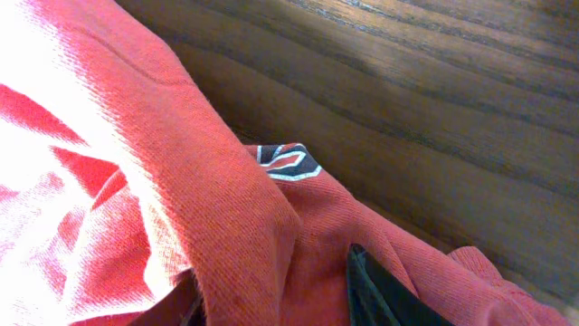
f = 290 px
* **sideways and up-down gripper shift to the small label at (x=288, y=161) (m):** 0.001 to the right; 0.027 up
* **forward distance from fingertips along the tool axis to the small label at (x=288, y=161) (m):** 0.025
